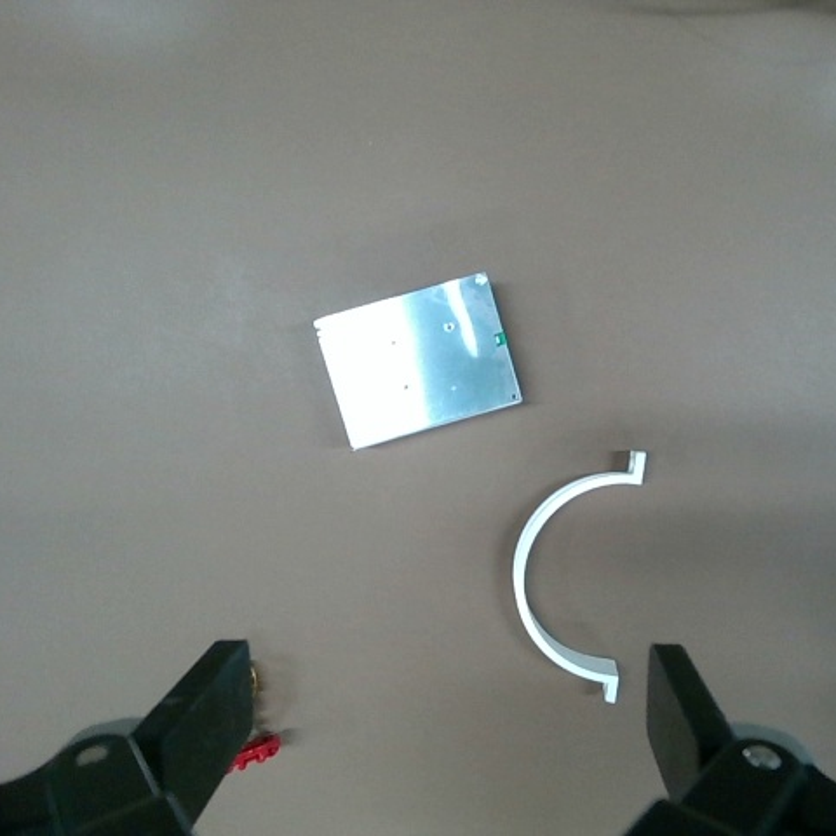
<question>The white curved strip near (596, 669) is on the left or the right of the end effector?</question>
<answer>Right</answer>
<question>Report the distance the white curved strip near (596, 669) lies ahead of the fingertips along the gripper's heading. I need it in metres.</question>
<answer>About 0.356 metres</answer>
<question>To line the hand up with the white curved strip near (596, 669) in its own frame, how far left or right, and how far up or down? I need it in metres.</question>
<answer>Right 0.093 metres; down 0.163 metres</answer>
